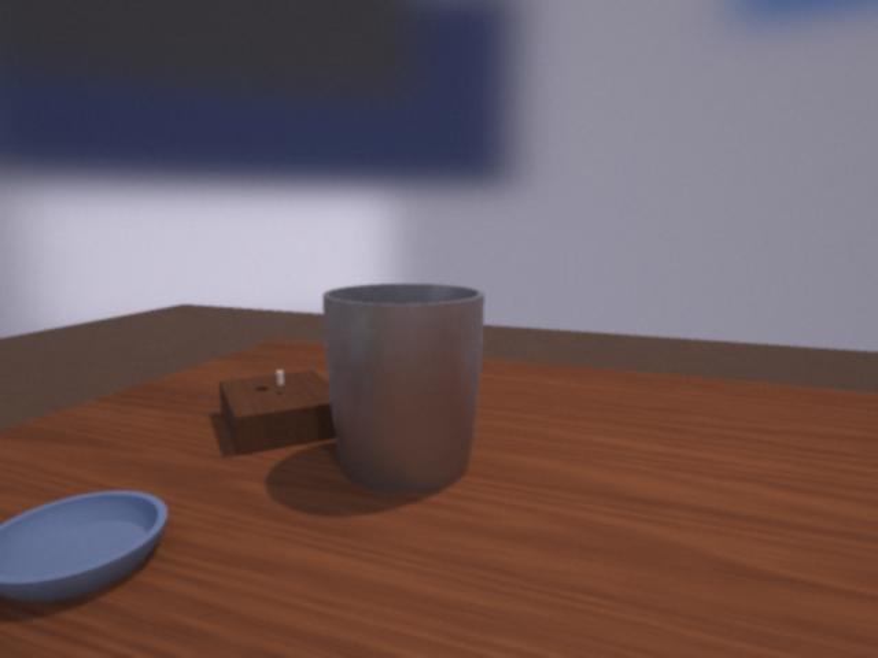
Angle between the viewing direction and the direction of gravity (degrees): 79
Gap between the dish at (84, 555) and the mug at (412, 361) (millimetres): 99
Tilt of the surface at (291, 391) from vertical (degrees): 90
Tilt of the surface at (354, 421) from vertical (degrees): 5
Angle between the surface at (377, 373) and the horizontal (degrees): 87
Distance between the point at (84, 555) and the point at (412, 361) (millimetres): 181
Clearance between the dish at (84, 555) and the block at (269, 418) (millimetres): 84
